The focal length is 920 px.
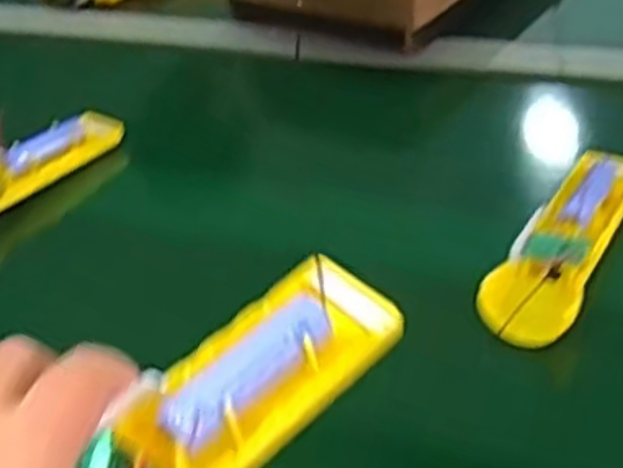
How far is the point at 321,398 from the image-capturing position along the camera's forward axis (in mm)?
321

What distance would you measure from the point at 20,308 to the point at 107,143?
880 millimetres

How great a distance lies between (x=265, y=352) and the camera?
319 mm

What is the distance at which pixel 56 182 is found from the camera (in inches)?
26.94

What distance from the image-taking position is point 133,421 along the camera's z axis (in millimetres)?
304

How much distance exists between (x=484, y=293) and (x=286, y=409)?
212 mm

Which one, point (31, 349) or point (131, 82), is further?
point (131, 82)

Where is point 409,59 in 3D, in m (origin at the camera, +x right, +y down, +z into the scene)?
(0.081, -0.144, 0.751)

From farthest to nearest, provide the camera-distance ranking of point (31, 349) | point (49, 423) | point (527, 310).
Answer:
point (527, 310) → point (31, 349) → point (49, 423)

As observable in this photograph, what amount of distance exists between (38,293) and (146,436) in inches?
49.13

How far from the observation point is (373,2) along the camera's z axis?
72.1cm

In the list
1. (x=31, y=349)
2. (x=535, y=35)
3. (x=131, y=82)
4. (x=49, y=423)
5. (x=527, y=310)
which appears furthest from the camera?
(x=131, y=82)

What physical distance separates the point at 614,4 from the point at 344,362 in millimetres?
580

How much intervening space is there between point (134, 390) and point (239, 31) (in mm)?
571

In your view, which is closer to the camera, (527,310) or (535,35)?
(527,310)

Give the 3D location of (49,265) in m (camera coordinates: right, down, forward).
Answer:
(-0.411, 0.049, 1.481)

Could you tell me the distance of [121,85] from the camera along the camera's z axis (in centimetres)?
144.6

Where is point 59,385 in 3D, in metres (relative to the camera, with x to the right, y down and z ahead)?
(-0.071, 0.043, 0.269)

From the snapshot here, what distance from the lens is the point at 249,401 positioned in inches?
12.30

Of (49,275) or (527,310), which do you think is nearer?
(527,310)

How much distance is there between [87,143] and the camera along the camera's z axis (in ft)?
2.267

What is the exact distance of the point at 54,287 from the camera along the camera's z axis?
1489mm
